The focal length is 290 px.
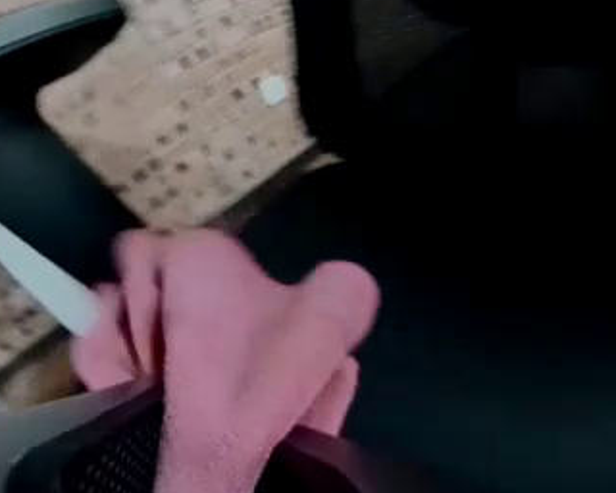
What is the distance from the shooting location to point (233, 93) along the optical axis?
947 mm

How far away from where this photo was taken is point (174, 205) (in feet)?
3.087

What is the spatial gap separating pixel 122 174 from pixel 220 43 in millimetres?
569

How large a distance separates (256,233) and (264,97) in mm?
1020

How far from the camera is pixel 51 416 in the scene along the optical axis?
47mm

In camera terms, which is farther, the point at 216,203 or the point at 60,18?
the point at 216,203

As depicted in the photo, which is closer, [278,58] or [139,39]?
[139,39]

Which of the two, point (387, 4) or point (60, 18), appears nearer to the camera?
point (60, 18)

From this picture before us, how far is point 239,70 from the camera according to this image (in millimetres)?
930

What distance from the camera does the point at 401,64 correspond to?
22.2 cm

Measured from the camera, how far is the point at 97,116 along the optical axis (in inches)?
25.68

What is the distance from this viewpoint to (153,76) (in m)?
0.729

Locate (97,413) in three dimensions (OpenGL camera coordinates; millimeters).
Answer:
(-52, -47, -58)

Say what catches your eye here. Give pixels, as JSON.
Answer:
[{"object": "cloth", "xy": [231, 351]}]

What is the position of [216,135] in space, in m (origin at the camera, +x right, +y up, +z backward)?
(-0.305, 0.399, -0.961)

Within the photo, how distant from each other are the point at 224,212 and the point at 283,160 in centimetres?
34.1

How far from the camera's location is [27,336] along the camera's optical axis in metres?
0.696

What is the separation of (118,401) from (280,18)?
128.2 centimetres
